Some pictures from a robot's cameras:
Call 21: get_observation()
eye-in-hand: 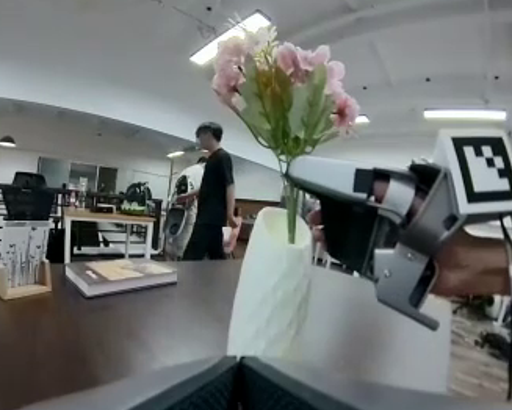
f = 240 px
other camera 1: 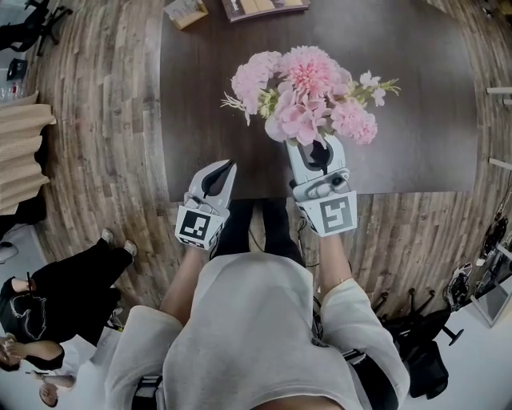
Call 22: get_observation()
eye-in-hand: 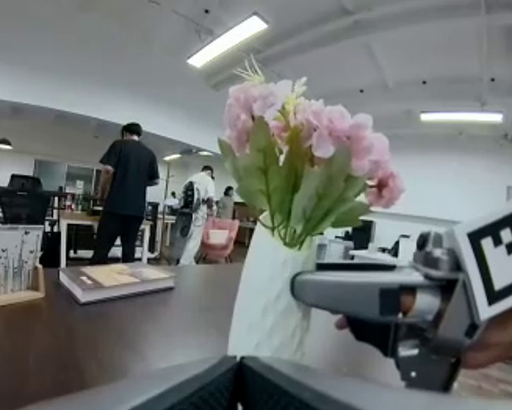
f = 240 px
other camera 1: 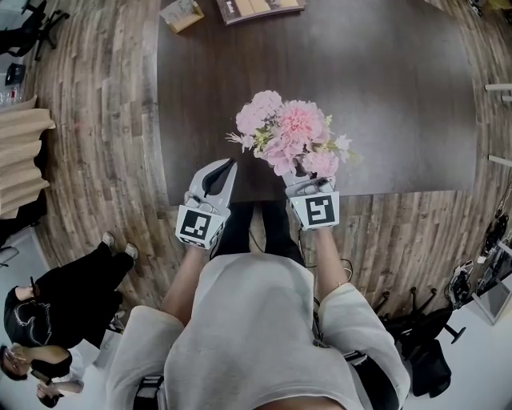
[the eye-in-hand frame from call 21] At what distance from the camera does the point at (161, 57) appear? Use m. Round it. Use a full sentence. The point at (161, 57) sits 3.5 metres from the camera.
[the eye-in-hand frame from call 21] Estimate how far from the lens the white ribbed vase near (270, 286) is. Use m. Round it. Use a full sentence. Looking through the camera, the white ribbed vase near (270, 286) is about 0.2 metres away.
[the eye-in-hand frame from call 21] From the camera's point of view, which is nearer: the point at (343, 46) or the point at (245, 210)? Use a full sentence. In the comparison between the point at (343, 46) and the point at (245, 210), the closer to the camera is the point at (343, 46).
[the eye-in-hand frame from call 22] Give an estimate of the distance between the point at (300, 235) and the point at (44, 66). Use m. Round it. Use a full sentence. In the real scene, the point at (300, 235) and the point at (44, 66) are separated by 4.0 metres, point to point.
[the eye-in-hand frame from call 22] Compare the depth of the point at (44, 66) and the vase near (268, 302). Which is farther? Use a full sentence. Checking the point at (44, 66) against the vase near (268, 302), the farther from the camera turns out to be the point at (44, 66).
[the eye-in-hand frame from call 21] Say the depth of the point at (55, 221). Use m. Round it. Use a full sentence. Along the camera's viewing axis, the point at (55, 221) is 2.1 metres out.
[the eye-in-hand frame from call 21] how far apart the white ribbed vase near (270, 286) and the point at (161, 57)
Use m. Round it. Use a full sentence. The white ribbed vase near (270, 286) and the point at (161, 57) sit about 4.5 metres from each other.
